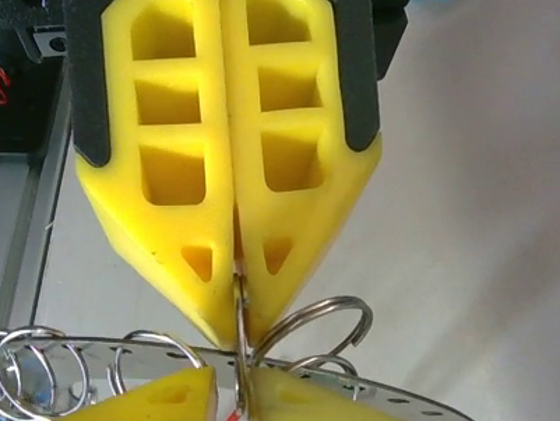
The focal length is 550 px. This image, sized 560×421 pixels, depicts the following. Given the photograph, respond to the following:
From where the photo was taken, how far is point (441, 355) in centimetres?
29.8

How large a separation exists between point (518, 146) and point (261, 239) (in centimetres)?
34.8

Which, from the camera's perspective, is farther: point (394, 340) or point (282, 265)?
point (394, 340)

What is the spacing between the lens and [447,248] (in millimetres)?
336

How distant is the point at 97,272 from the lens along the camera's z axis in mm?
296

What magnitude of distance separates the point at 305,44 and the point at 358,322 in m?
0.222

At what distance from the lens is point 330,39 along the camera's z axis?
3.60 inches

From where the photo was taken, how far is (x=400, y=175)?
14.30 inches

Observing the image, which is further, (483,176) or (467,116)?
(467,116)

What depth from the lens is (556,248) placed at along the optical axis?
34.7 cm

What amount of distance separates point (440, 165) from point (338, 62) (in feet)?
0.971

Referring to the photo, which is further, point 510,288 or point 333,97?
point 510,288

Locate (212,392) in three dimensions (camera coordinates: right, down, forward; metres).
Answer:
(-0.010, 0.028, 0.084)

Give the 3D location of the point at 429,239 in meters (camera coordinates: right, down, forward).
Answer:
(0.088, 0.017, 0.338)

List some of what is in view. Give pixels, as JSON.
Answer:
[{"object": "keyring", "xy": [359, 329]}]

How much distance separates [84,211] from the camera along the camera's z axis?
0.316m

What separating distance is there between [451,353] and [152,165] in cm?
25.2

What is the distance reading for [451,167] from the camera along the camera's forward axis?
1.223 feet
